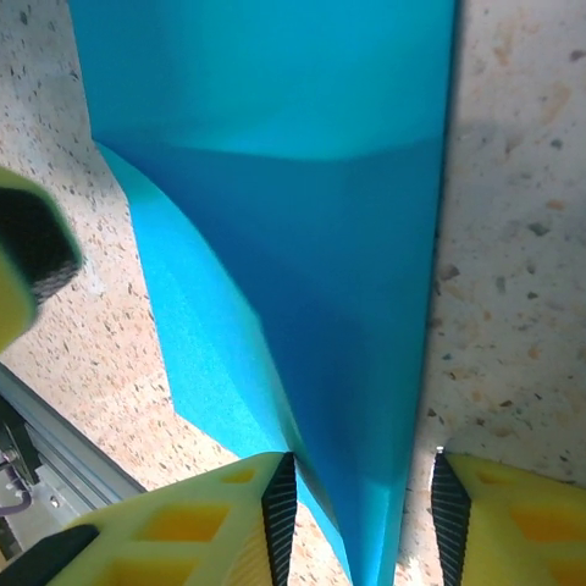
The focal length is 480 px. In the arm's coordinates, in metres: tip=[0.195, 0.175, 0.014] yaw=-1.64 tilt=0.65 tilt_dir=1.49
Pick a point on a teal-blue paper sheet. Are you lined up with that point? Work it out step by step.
Teal-blue paper sheet: at (270, 131)
Going straight down, the gripper lands at: (382, 456)
Offset right in the image: about -0.024 m
Offset up in the image: about 0.061 m
Image right, in the arm's axes = (cos(yaw), sin(yaw)) = (cos(-1.64), sin(-1.64)) = (-0.069, -0.998)
Image up, in the arm's axes = (-sin(yaw), cos(yaw)) = (0.998, -0.069)
Move = offset right * image right + offset up * image up = -0.024 * (-0.069, -0.998) + 0.061 * (0.998, -0.069) = (0.063, 0.020) m
Goal = tip + move = (0.195, 0.175) + (0.063, 0.020) = (0.258, 0.195) m
Length of the move = sqrt(0.063^2 + 0.020^2) = 0.066 m
Lined up (within 0.02 m)? 0.066 >= 0.02, so no
